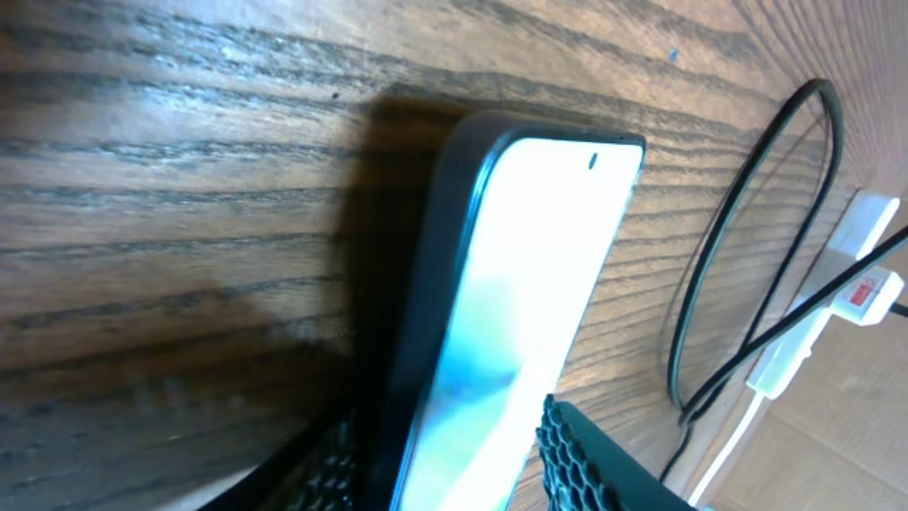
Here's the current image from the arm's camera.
What is the two-direction offset between the gripper axis and the phone at (x=534, y=179)? Right 0.014 meters, up 0.051 meters
How far is the phone at (x=534, y=179) from where the picture was taken? About 0.074 meters
